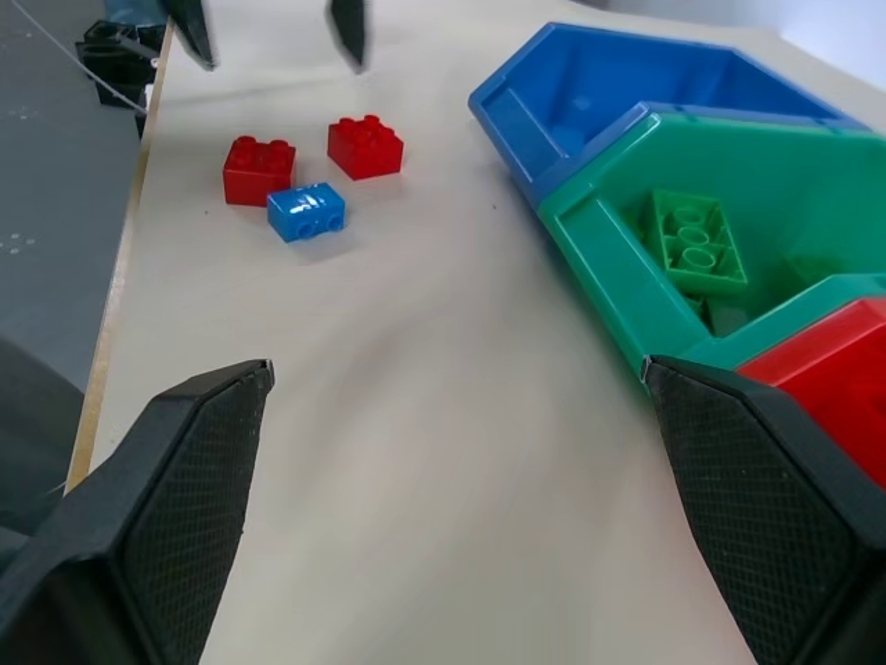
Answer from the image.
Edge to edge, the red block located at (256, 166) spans 3cm.
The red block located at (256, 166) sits 27cm from the camera.
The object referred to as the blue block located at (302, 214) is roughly 4cm long.
